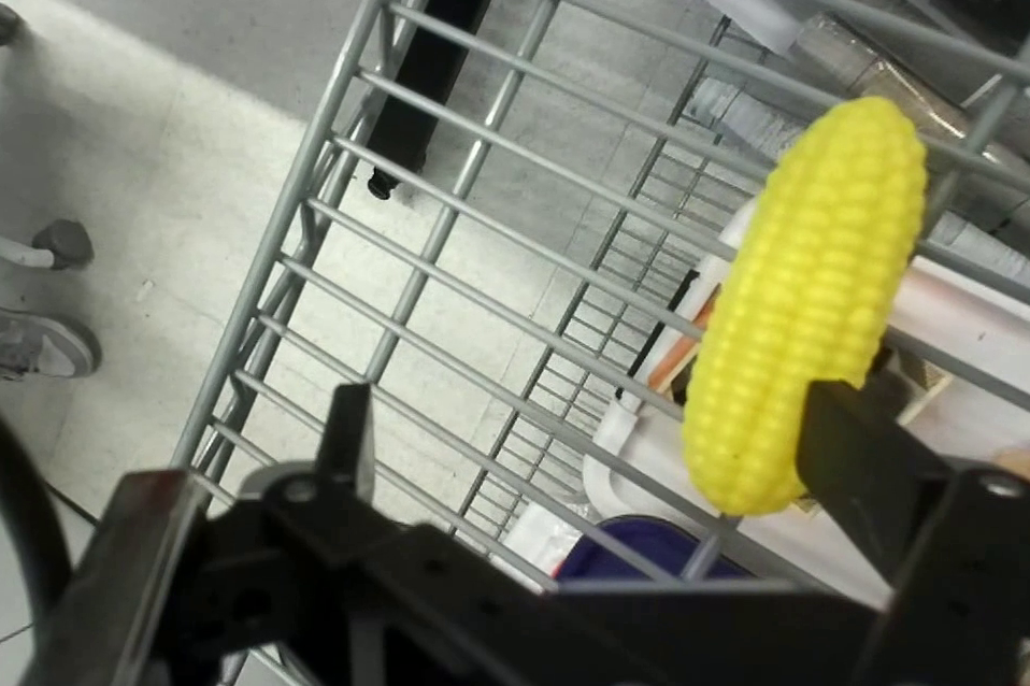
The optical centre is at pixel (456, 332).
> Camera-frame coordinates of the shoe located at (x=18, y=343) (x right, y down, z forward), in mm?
(-650, 20, 1187)
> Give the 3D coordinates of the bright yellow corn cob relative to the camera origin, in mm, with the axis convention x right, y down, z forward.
(70, -2, 158)
